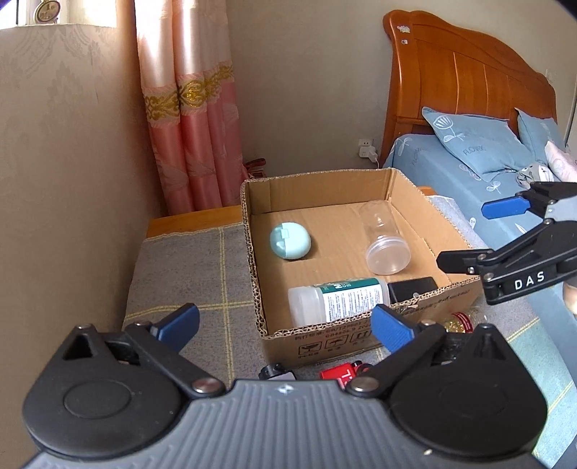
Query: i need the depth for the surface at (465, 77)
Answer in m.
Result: 0.941 meters
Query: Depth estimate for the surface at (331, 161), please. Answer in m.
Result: 1.336 meters
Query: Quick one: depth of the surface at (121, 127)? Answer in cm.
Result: 36.7 centimeters
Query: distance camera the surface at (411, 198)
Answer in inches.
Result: 14.8 inches
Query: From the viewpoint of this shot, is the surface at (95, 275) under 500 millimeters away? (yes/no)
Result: yes
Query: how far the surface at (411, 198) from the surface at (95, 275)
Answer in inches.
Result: 17.9 inches
